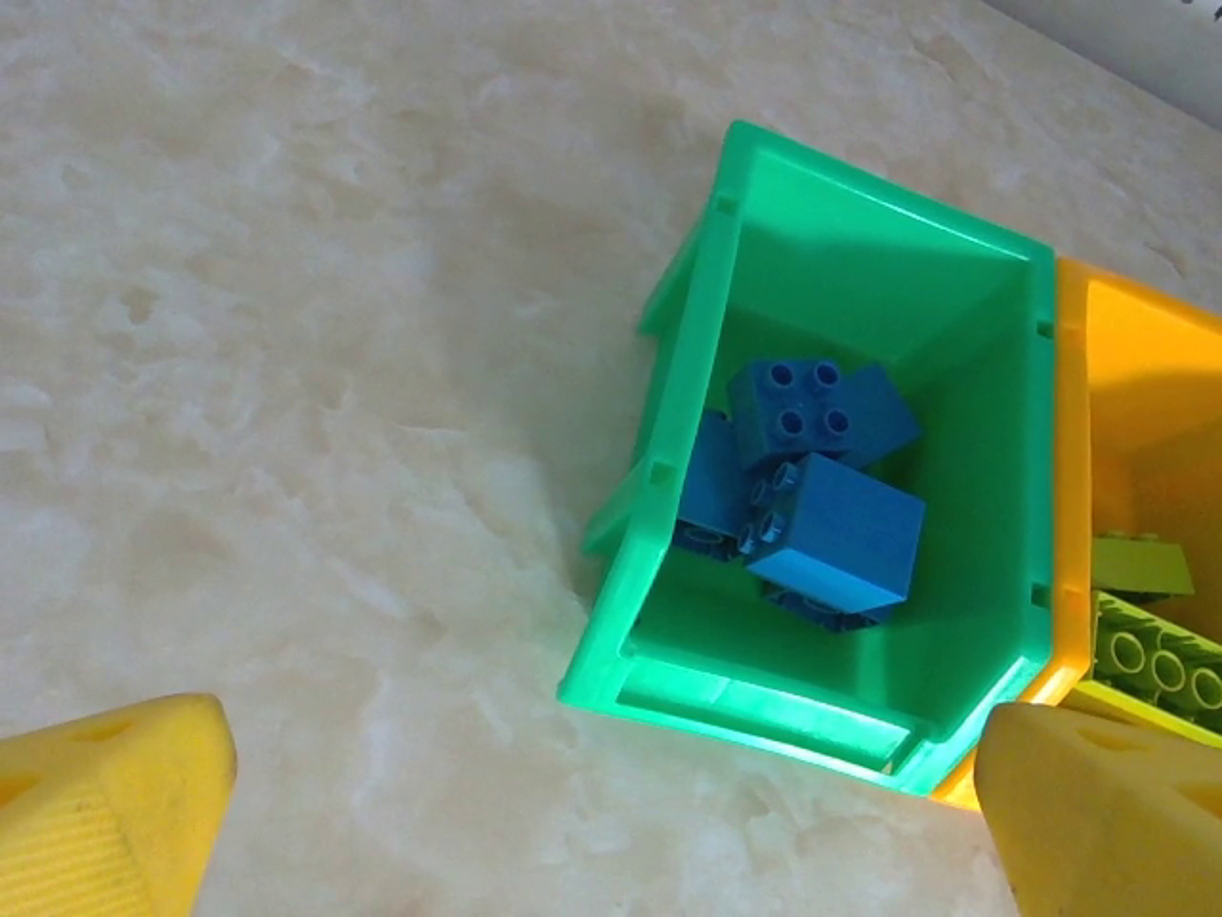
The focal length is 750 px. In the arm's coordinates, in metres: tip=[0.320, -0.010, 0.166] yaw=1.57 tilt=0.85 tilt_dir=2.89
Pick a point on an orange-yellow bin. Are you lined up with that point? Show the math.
Orange-yellow bin: pixel (1137, 383)
Where the gripper would land if lowered vertically: (466, 745)
Gap right in the picture ≈ 0.242 m
Gap up in the picture ≈ 0.133 m
Picture right, in the arm's axes = (cos(yaw), sin(yaw)) = (cos(1.57), sin(1.57)) = (0.001, 1.000)
Picture up, in the arm's axes = (-sin(yaw), cos(yaw)) = (-1.000, 0.001)
Move = gap right × picture right + gap up × picture up = 0.242 × (0.001, 1.000) + 0.133 × (-1.000, 0.001) = (-0.133, 0.242) m
Goal = tip + move = (0.320, -0.010) + (-0.133, 0.242) = (0.187, 0.232) m
Distance to move = √((-0.133)² + 0.242²) = 0.276 m
Lined up (within 0.02 m)? 0.276 ≥ 0.02, so no
